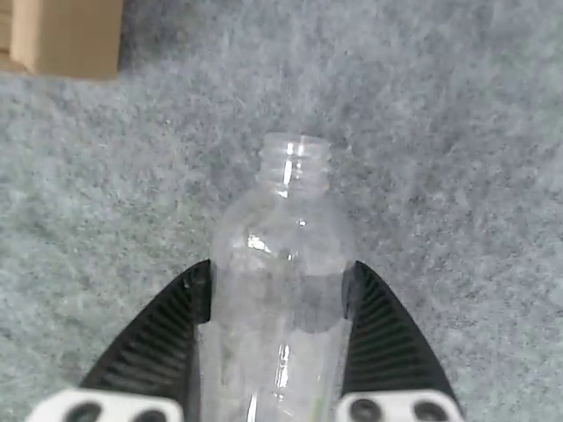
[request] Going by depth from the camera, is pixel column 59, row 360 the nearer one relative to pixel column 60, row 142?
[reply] no
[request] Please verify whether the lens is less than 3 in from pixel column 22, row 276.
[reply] no
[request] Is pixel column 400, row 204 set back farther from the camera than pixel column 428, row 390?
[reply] yes
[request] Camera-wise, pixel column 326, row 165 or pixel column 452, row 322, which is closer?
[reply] pixel column 326, row 165
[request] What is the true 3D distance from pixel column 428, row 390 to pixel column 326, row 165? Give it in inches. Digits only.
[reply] 3.2
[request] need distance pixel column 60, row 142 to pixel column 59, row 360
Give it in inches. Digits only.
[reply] 3.4
